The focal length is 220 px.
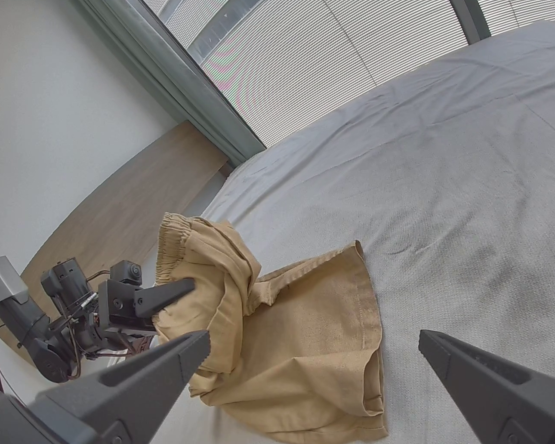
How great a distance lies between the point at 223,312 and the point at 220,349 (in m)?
0.04

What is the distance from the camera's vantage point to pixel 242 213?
0.75m

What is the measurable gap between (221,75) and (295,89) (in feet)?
1.57

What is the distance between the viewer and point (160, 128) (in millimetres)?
1286

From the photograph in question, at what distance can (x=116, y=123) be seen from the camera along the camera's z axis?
42.49 inches

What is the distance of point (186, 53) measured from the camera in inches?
45.95

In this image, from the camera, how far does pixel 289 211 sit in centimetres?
53.9

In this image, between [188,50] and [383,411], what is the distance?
173.1cm

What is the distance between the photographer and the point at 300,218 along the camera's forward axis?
478 mm

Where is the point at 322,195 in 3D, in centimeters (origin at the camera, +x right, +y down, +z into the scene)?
(9.9, -5.8, 48.1)

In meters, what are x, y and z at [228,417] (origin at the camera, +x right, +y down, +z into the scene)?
(-0.077, 0.268, 0.248)

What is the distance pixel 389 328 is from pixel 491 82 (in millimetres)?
604

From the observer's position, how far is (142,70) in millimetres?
1142

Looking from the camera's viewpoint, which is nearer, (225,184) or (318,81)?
(318,81)

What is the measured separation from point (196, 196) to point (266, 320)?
1.09 meters

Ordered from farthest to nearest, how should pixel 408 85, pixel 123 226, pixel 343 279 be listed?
pixel 123 226, pixel 408 85, pixel 343 279

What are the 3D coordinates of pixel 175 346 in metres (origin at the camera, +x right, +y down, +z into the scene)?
(-0.039, 0.046, 0.074)

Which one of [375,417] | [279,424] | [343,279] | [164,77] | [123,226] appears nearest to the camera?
[375,417]

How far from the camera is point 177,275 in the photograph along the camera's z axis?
226 mm

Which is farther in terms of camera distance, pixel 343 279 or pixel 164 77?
pixel 164 77

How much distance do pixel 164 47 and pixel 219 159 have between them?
2.537ft

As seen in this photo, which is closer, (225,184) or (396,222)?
(396,222)

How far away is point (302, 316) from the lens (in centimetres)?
27.7
